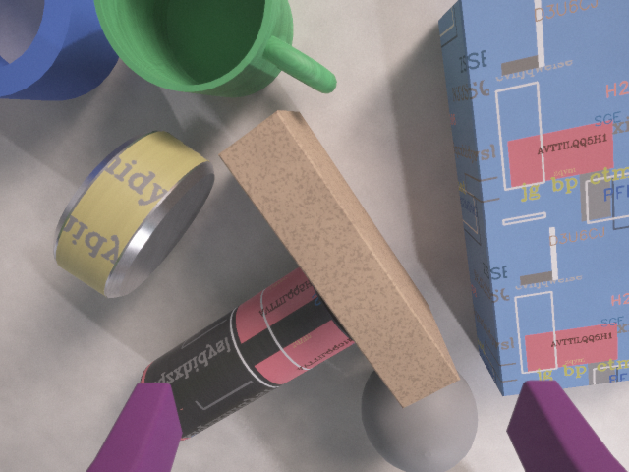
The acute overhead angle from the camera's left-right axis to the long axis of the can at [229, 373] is 35°.
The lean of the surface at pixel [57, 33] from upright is 90°.
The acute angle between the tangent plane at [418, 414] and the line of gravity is 54°.
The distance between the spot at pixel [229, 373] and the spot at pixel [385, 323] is 9.6 cm.
